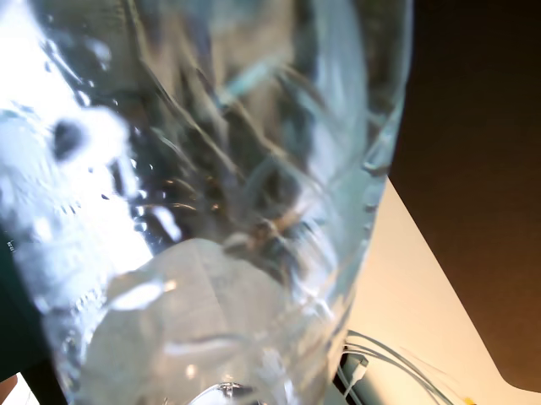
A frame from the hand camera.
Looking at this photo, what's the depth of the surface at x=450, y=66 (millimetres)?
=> 130 mm
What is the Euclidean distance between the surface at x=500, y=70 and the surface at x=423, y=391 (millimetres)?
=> 220 mm
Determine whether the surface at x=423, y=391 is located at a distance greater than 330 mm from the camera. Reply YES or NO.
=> NO
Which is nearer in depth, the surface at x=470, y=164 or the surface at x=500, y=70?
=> The surface at x=500, y=70
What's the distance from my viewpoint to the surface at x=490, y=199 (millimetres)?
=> 142 mm
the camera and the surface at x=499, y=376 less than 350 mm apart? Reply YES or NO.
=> YES
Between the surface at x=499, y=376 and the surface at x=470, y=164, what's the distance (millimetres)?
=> 127 mm
